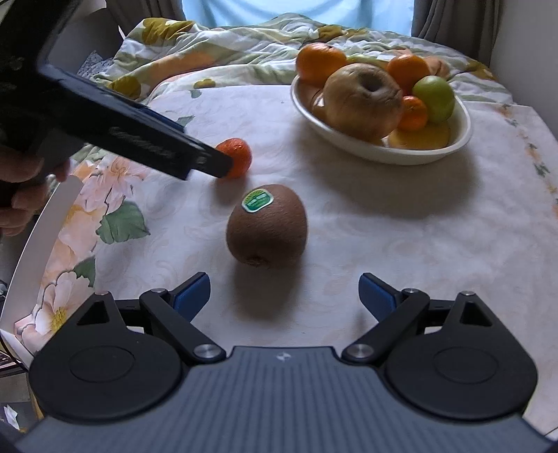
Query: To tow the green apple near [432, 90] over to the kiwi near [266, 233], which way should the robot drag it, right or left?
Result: left
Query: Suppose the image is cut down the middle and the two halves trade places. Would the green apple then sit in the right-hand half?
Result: no
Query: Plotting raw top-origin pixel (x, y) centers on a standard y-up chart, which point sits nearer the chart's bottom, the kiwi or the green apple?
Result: the green apple
